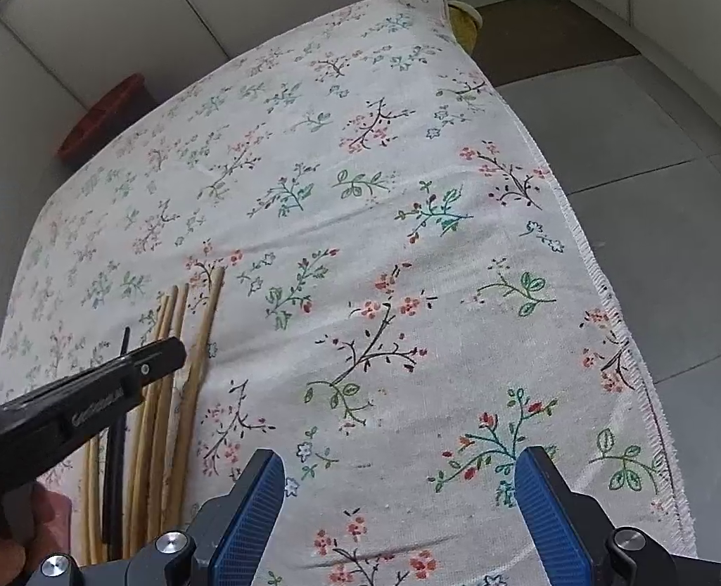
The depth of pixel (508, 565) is 129 mm.
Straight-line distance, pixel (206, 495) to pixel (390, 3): 472 mm.
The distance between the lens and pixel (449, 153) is 242 mm.
